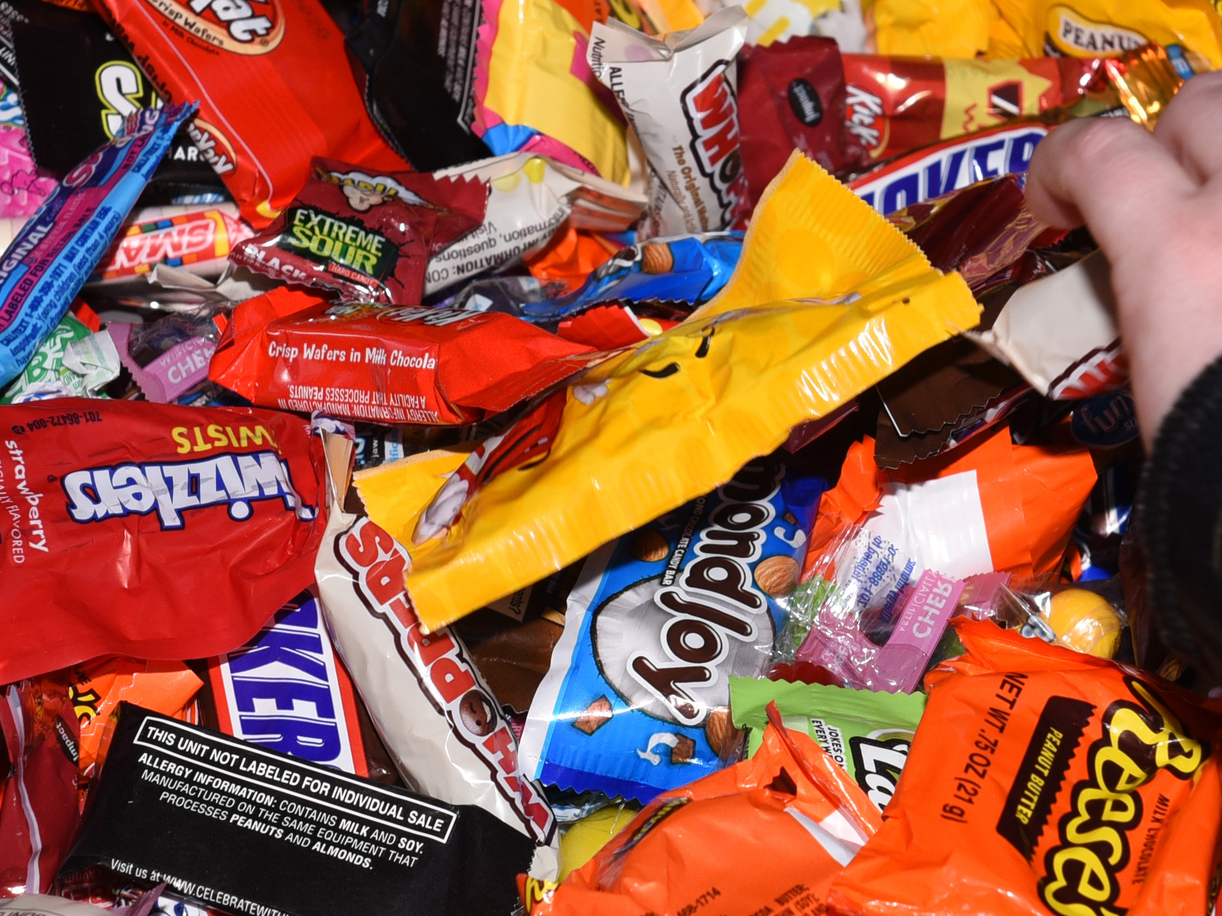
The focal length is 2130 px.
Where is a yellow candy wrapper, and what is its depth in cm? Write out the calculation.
Position in the image: (686, 396)
Endpoints: (411, 581), (911, 246)
Apparent span = √((911 - 411)² + (581 - 246)²) = 602 px
Physical span ≈ 10.6 cm
Depth = focal length × physical span / apparent span = 2130 × 10.6 / 602 = 37.5 cm
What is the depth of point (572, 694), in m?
0.396
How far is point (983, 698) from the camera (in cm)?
38.0
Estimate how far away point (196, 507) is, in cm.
39.2
